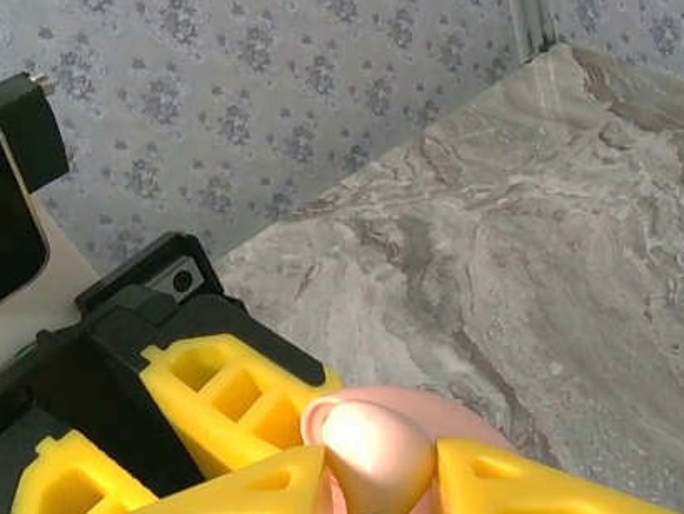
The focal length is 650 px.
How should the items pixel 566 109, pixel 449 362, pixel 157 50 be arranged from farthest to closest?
pixel 566 109, pixel 157 50, pixel 449 362

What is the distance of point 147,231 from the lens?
749 millimetres

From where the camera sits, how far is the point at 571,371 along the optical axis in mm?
475

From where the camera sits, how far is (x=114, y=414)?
6.11 inches

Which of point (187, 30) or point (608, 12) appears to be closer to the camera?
point (187, 30)

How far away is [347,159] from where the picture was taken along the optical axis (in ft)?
2.718

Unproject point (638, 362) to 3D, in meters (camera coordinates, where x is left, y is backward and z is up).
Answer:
(-0.213, -0.460, -0.076)

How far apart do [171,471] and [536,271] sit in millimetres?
445

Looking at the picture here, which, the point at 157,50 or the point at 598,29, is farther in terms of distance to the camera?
the point at 598,29

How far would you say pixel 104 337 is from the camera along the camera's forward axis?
14.7 cm

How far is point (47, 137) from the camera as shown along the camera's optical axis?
0.453ft

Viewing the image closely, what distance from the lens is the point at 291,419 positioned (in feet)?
0.431

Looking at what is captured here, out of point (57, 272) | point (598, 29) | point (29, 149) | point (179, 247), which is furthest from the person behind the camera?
point (598, 29)

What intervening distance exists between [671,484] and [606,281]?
0.571ft

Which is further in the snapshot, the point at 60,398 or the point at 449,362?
the point at 449,362

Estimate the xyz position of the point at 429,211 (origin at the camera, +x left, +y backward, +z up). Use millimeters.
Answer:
(-90, -661, 47)

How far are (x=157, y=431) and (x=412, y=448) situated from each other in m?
0.088

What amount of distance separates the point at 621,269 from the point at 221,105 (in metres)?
0.447

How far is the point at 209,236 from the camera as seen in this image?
791mm

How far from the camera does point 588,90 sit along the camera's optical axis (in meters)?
0.715

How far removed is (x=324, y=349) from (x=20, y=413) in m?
0.442

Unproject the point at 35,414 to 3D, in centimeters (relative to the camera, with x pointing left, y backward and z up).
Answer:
(6.2, -13.7, -3.2)

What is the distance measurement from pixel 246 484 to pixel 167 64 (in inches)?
25.72
